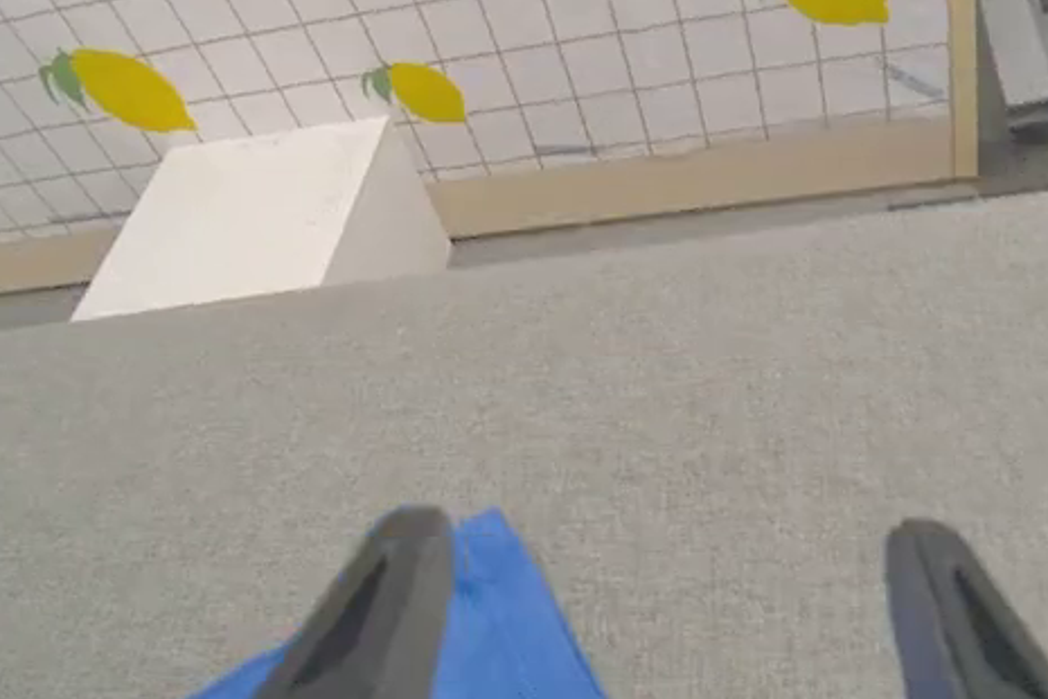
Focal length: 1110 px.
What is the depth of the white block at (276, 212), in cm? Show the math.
True size ≈ 25.4 cm
Endpoints: (120, 234), (424, 192)
Size in pixels = √((424 − 120)² + (234 − 192)²) = 307 px
Distance from the camera = focal length × true size / size in pixels = 1110 × 25.4 / 307 = 91.8 cm
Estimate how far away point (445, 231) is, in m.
1.028
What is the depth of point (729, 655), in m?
0.288
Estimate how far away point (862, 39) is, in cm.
84.1
